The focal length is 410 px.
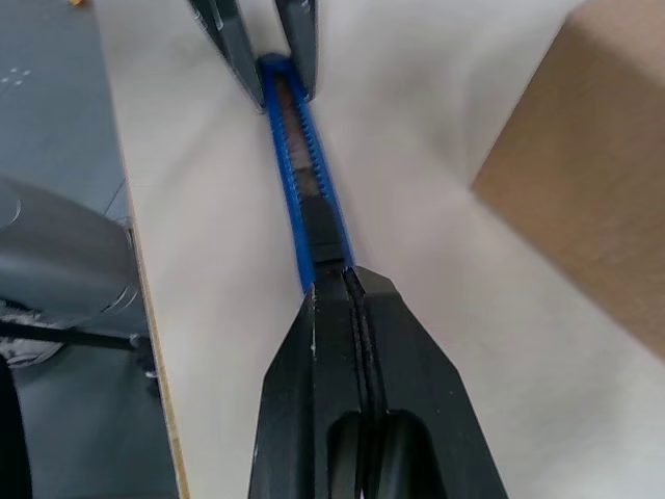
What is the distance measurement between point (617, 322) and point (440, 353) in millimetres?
81

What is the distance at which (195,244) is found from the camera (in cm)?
13.5

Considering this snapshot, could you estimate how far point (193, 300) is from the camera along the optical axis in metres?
0.124

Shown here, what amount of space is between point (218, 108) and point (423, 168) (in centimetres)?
8.4

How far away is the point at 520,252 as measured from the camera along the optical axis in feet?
0.416

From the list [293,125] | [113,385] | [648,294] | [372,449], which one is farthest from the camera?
[113,385]

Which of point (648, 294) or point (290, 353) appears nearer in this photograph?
point (290, 353)

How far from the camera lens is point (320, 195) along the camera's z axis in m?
0.127

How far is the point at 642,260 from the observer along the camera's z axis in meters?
0.094

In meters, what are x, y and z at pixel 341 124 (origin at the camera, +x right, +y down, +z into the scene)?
(0.007, -0.045, 0.157)

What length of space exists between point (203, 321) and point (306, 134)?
2.75 inches

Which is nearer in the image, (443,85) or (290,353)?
(290,353)

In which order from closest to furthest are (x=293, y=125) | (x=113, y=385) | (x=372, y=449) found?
(x=372, y=449) → (x=293, y=125) → (x=113, y=385)

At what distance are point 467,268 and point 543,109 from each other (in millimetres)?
52

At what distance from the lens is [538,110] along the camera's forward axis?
9.3 cm

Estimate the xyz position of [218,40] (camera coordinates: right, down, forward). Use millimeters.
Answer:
(-35, -68, 137)

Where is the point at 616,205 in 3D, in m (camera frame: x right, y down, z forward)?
(0.066, -0.008, 0.090)

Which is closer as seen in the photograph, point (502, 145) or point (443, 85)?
point (502, 145)

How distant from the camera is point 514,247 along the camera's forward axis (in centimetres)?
12.8

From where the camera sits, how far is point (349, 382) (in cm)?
6.0

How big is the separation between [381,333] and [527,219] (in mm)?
76

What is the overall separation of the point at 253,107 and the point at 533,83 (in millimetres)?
105

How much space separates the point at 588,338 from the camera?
116mm
